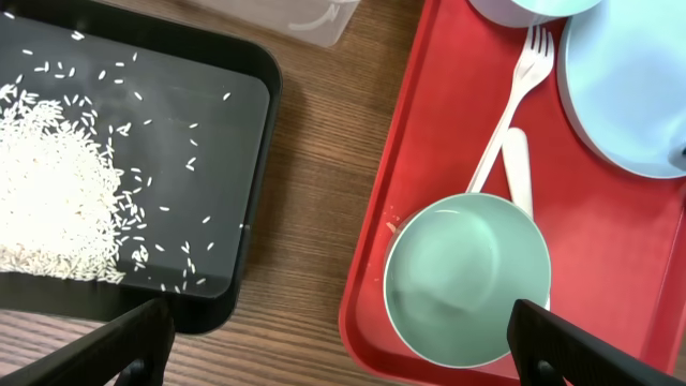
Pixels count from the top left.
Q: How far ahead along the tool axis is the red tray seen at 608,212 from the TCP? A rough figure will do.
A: 193 mm
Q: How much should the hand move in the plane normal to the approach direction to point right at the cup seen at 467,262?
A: 99 mm right and 98 mm down
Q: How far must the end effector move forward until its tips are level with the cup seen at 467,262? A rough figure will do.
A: 154 mm
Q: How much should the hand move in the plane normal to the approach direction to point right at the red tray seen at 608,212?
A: 231 mm right and 75 mm down
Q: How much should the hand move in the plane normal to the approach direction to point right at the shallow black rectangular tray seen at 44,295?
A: 191 mm left and 83 mm down
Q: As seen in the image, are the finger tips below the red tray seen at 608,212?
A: yes
